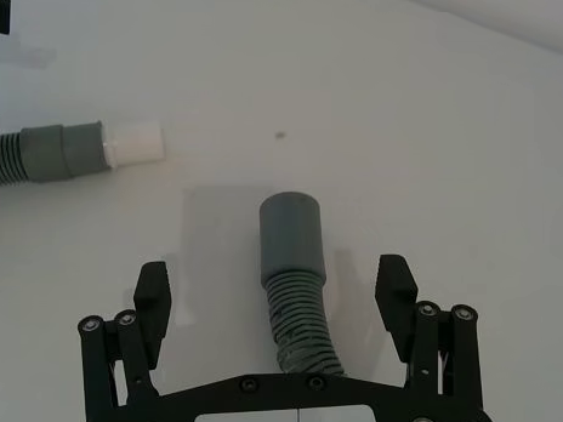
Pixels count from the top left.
Query: How far back from the lens is the hose at x=300, y=330?
a. 40.9 centimeters
b. 10.6 centimeters
c. 26.1 centimeters
d. 16.6 centimeters
Result: d. 16.6 centimeters
Query: How far back from the lens is point x=29, y=177?
a. 46.8 centimeters
b. 31.7 centimeters
c. 21.5 centimeters
Result: c. 21.5 centimeters
Query: How far back from the lens is point x=228, y=254?
a. 7.9 centimeters
b. 22.0 centimeters
c. 13.2 centimeters
Result: b. 22.0 centimeters
Query: How far back from the lens is point x=290, y=161?
a. 39.5 centimeters
b. 25.1 centimeters
Result: b. 25.1 centimeters
Query: How far back from the lens is point x=6, y=364?
a. 146.2 centimeters
b. 37.1 centimeters
c. 18.7 centimeters
d. 73.7 centimeters
Result: c. 18.7 centimeters
Query: How far back from the lens is point x=91, y=206?
a. 22.8 centimeters
b. 10.4 centimeters
c. 15.4 centimeters
d. 33.8 centimeters
Result: a. 22.8 centimeters
Query: Find the distance between point x=265, y=363 and the camera.
a. 19.6 centimeters
b. 31.5 centimeters
c. 12.1 centimeters
Result: a. 19.6 centimeters
Query: Work out how far point x=11, y=306 is from the camera's viewpoint.
a. 12.4 centimeters
b. 20.0 centimeters
Result: b. 20.0 centimeters
